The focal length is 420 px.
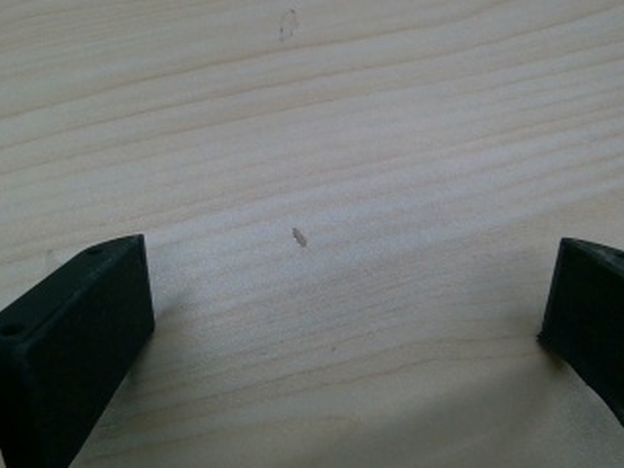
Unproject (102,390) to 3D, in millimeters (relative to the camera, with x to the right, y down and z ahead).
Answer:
(-35, 26, 69)

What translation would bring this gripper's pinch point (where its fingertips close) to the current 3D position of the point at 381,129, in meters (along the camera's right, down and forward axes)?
(0.011, -0.037, 0.012)

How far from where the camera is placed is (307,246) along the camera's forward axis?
4.21 inches

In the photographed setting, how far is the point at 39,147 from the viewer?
0.398 ft

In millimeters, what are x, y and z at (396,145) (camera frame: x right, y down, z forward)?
(24, -25, 121)

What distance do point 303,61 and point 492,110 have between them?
0.061 metres

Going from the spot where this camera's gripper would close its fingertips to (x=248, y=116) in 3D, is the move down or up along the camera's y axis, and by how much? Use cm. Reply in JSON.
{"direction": "up", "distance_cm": 4.2}

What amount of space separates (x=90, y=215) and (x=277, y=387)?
6.7cm

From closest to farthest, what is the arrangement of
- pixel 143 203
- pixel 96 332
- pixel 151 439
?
1. pixel 96 332
2. pixel 151 439
3. pixel 143 203

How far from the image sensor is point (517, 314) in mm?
99

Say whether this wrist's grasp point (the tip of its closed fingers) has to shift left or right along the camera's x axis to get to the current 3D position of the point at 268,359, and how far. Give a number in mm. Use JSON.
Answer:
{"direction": "left", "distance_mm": 20}

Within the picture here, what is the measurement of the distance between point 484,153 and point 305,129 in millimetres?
52

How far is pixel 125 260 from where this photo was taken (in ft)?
0.250

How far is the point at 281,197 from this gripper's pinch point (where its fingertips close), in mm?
24

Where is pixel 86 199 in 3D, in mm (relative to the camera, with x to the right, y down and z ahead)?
(-61, -9, 113)

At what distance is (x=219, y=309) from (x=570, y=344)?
2.92 inches

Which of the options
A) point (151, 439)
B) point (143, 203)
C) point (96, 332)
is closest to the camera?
point (96, 332)

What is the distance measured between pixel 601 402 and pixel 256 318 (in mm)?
77

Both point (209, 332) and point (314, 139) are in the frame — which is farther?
point (314, 139)

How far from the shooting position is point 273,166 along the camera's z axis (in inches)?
4.65

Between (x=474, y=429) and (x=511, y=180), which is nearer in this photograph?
(x=474, y=429)

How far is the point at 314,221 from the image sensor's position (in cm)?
11.0

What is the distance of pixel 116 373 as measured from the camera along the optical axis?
0.073 meters

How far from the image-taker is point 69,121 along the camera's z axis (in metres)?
0.125

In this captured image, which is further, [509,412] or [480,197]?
[480,197]

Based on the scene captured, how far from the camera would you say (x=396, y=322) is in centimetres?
9.8

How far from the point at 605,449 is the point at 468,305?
0.125ft
